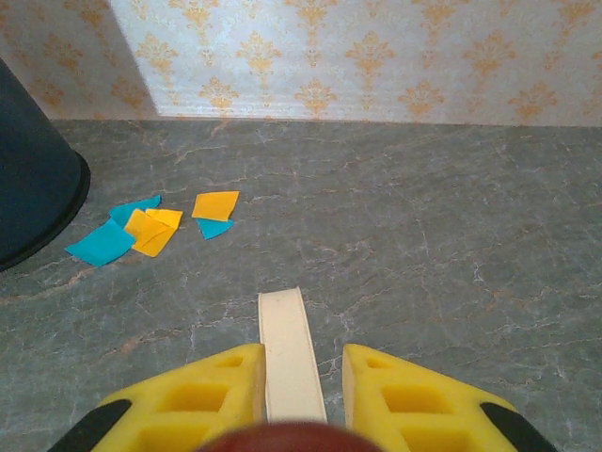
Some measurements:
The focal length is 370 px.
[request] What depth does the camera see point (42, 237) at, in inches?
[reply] 16.8
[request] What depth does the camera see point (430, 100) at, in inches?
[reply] 19.4
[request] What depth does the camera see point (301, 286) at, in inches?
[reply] 14.8
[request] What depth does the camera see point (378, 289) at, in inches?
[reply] 14.5
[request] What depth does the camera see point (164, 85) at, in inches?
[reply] 20.9
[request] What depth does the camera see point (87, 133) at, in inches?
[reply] 22.1
